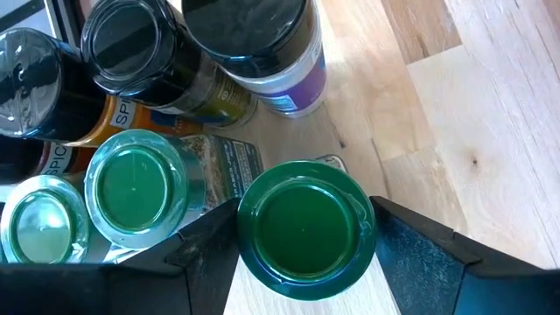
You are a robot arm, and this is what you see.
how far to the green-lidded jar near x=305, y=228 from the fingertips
I'd put it at 0.9 in.
